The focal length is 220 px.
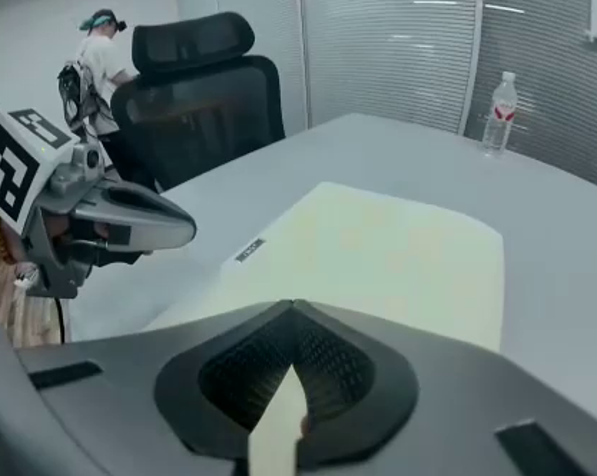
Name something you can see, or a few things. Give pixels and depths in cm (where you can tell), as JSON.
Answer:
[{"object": "folder", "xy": [395, 252]}, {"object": "person", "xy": [100, 53]}, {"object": "black office chair", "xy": [202, 103], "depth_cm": 49.2}, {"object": "water bottle", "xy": [496, 113]}]

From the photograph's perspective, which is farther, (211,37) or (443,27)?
(443,27)

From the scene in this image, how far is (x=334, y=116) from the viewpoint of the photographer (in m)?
1.332

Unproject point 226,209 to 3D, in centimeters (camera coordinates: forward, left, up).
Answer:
(36.5, 12.5, 4.8)

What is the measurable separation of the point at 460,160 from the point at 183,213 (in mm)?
591

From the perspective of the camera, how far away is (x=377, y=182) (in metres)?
0.400

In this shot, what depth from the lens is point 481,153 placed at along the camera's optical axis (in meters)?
0.468

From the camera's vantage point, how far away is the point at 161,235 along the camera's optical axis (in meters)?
0.169

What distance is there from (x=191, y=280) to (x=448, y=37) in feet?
4.344

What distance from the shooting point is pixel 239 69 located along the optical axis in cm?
50.9

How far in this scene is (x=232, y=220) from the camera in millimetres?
344

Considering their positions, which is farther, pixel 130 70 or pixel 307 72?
pixel 130 70

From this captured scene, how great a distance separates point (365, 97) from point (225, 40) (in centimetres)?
95.7

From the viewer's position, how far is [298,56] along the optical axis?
118.6 cm

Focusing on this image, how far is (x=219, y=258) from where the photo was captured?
0.286m

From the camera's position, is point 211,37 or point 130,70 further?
point 130,70

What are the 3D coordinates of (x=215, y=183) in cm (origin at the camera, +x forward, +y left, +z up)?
(43.2, 17.7, 11.2)

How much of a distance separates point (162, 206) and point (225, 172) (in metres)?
0.312
